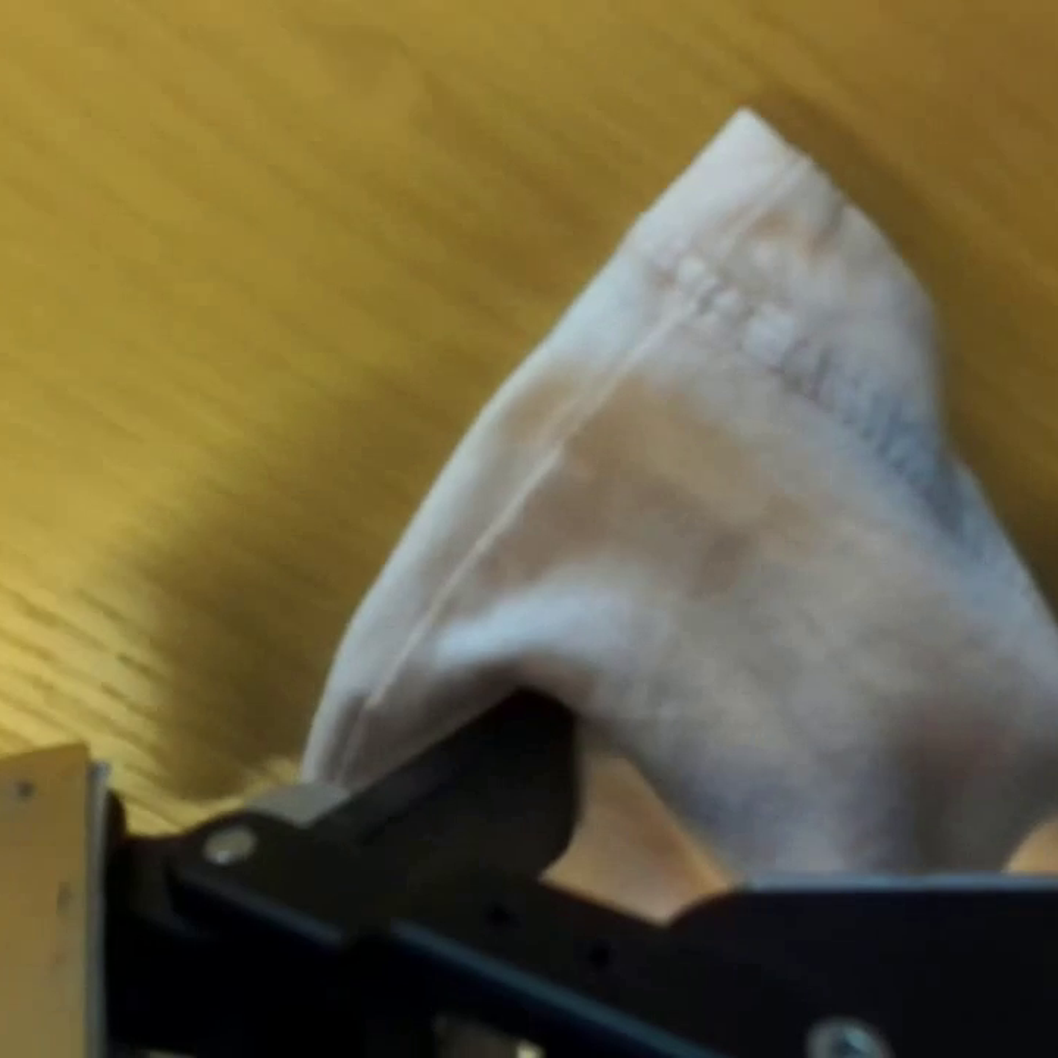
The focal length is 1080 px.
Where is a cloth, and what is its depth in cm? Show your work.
Position in the image: (704, 553)
Edges: (485, 409), (1056, 869)
Size in pixels = √((1056 − 485)² + (869 − 409)²) = 733 px
Actual size ≈ 9.2 cm
Distance = focal length × actual size ÷ size in pixels = 1080 × 9.2 ÷ 733 = 13.6 cm
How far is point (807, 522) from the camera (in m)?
0.13
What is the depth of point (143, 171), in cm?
11.6
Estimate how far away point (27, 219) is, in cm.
11.6
